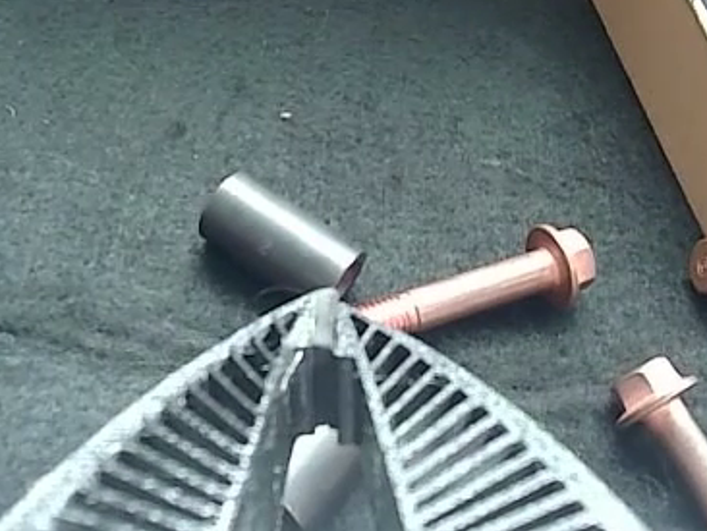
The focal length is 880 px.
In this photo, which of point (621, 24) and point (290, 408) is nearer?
point (290, 408)

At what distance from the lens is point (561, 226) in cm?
21.2

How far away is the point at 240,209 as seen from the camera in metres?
0.18

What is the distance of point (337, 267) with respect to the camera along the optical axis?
178mm

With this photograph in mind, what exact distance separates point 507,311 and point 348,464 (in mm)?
54

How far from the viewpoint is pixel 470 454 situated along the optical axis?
98 mm

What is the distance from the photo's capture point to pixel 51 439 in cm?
16.5

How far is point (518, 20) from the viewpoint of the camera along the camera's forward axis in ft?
0.83

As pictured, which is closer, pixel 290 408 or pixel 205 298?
pixel 290 408

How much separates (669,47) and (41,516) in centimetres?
20.2

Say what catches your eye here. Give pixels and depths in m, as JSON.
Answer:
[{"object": "loose sleeve", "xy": [279, 238], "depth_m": 0.181}]

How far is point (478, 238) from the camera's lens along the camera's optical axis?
0.674 ft

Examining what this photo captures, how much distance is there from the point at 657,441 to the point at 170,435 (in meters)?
0.12

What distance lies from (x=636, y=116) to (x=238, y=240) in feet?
0.41

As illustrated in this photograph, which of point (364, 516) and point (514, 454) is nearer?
point (514, 454)

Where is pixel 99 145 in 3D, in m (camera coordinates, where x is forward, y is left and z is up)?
(0.199, 0.057, 0.027)

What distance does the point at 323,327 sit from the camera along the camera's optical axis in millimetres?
129

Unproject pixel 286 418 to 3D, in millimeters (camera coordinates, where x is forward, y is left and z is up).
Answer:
(119, 9, -20)
